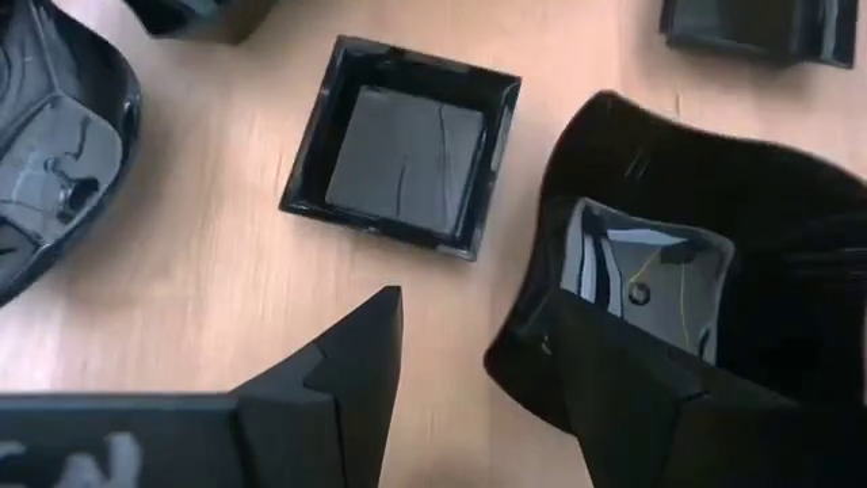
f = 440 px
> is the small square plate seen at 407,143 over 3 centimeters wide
Yes.
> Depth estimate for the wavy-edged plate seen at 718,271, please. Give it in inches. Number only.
5.3
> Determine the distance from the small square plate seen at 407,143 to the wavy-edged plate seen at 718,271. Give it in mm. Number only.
107
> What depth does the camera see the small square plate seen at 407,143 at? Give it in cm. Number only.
15.0
